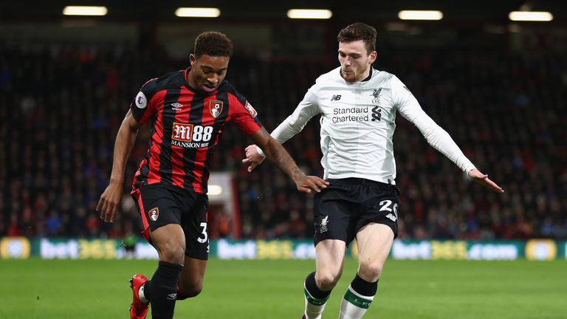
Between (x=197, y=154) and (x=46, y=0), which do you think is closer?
(x=197, y=154)

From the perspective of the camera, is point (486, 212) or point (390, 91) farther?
point (486, 212)

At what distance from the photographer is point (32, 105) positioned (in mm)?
57875

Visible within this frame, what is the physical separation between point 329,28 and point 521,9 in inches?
287

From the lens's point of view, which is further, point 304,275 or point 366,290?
point 304,275

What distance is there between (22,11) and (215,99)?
164 feet

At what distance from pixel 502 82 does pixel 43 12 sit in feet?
54.7

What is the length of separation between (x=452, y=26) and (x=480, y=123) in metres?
6.94

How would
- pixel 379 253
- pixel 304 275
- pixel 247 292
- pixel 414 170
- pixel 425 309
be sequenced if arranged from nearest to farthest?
pixel 379 253 < pixel 425 309 < pixel 247 292 < pixel 304 275 < pixel 414 170

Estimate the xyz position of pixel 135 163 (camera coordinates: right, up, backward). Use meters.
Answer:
(-4.33, -0.12, -52.62)

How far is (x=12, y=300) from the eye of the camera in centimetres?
2112

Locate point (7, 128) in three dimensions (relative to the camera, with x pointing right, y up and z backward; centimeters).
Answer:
(-841, 93, -5472)

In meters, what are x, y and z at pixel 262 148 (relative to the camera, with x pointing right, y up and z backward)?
(-0.16, 0.08, -13.69)

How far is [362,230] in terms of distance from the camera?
1359cm

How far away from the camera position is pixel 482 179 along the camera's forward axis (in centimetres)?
1264

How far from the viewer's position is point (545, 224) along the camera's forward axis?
5206 centimetres

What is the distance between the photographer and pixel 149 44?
65.7 m

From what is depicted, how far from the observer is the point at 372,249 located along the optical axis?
1311 centimetres

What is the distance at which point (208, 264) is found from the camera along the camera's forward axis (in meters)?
40.4

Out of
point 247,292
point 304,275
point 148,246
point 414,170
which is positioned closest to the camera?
point 247,292

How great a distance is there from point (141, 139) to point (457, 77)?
1445 centimetres

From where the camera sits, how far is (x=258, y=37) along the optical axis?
222ft

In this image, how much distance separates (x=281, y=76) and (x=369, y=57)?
166ft
